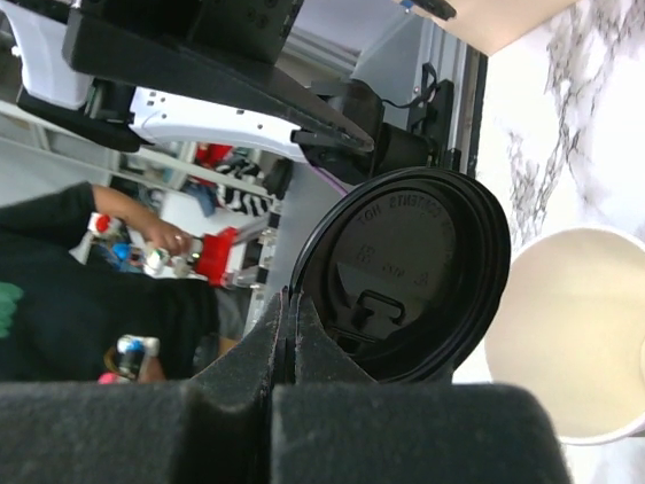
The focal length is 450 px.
(1) In this picture, how far from the camera is the surface at 521,461?
[A] 0.6 inches [B] 1.2 inches [C] 0.8 inches [D] 0.4 inches
Solution: [B]
(2) Is the surface at 33,340 nearer the camera than the surface at 554,15, or is it the reverse?
[A] the surface at 33,340 [B] the surface at 554,15
Solution: [B]
(3) From where this photo was taken, how far away is the surface at 192,210?
[A] 47.9 inches [B] 94.1 inches
Solution: [B]
(4) Let me know whether the surface at 508,195 is farther from the camera than 20 inches.
[A] Yes [B] No
Solution: [B]
(5) I'm trying to tell which is farther from the camera, the surface at 26,143 or the surface at 582,327.
[A] the surface at 26,143 [B] the surface at 582,327
Solution: [A]
